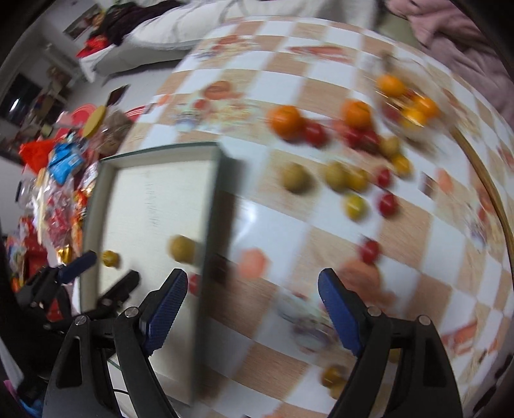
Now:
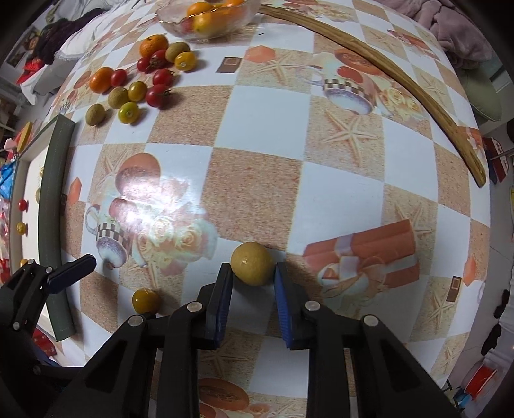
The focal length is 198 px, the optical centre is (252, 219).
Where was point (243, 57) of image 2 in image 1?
[436, 181]
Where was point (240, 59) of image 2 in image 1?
[433, 182]
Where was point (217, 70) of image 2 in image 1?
[422, 190]
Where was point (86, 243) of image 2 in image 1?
[271, 326]
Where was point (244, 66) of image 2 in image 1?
[438, 194]
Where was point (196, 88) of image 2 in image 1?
[409, 205]
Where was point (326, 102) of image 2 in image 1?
[470, 243]
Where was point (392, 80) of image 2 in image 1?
[497, 217]
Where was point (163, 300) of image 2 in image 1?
hidden
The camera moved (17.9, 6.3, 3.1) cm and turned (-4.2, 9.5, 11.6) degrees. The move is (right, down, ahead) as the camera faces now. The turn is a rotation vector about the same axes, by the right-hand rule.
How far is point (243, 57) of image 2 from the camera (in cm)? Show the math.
Match in image 1: (436, 181)
Lens distortion: too large to triangulate
Depth by eye ≈ 14.5 cm
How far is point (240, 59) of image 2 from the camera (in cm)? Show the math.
Match in image 1: (433, 182)
Lens distortion: too large to triangulate
Depth by eye ≈ 14.5 cm
